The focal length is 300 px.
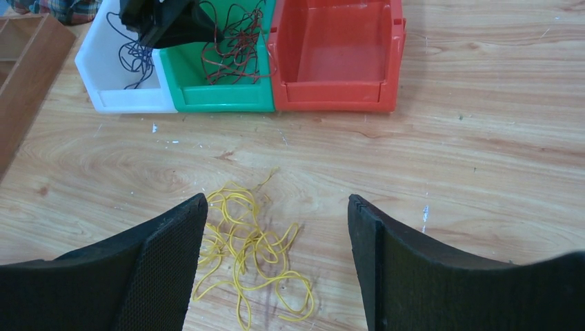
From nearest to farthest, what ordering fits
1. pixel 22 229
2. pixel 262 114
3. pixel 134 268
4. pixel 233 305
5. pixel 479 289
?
pixel 479 289 → pixel 134 268 → pixel 233 305 → pixel 262 114 → pixel 22 229

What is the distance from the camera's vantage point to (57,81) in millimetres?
470

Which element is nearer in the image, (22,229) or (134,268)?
(134,268)

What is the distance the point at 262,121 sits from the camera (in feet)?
1.13

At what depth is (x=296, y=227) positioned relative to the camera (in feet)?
0.95

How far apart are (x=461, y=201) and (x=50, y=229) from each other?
46.4 cm

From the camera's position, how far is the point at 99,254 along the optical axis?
0.07 metres

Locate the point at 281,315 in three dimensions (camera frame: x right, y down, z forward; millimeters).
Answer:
(-8, 136, 264)

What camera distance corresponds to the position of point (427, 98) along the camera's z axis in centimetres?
30.5

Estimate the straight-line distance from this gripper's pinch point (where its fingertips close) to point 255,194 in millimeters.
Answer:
167

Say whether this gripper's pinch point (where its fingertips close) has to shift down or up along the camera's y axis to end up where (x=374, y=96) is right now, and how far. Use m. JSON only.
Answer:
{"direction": "up", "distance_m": 0.083}

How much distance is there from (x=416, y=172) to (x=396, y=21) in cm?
13.7

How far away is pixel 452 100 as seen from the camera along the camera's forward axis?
0.30m

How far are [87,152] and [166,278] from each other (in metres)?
0.38

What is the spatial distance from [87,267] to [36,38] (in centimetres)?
55.8

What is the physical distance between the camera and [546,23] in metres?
0.30

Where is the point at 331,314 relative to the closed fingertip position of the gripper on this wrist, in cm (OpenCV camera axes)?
(4.2, 11.0, 10.6)

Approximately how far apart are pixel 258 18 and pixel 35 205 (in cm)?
38.3

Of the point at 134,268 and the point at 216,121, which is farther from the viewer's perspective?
the point at 216,121

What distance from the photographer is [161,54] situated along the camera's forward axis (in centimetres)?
31.3

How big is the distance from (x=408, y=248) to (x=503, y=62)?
1.030 ft

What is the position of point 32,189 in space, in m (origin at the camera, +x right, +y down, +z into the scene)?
(-0.347, 0.034, 0.397)

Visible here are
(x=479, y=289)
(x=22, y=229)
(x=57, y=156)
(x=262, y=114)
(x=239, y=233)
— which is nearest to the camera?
(x=479, y=289)

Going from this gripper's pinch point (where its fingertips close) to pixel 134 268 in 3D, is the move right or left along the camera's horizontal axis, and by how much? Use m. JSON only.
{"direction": "left", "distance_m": 0.036}

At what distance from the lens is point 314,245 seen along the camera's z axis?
0.917 feet

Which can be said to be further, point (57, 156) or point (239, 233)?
point (57, 156)

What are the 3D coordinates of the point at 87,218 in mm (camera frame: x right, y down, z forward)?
(-245, 67, 356)
